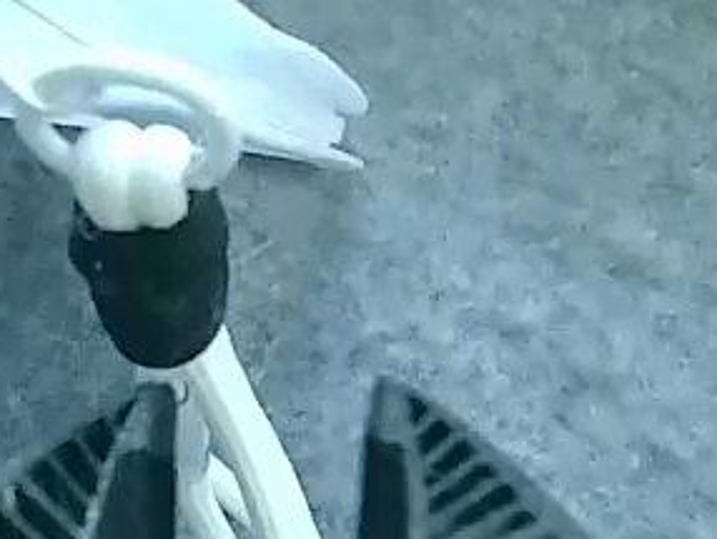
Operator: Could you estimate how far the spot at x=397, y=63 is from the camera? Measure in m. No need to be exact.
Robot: 0.33 m
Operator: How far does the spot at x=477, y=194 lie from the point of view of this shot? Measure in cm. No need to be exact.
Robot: 31 cm
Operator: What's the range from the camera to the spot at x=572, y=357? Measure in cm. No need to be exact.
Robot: 28 cm
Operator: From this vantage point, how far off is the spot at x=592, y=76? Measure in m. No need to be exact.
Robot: 0.33 m
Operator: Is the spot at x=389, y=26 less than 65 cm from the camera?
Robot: Yes
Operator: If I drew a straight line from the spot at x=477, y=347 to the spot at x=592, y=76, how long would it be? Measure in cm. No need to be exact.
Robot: 9 cm
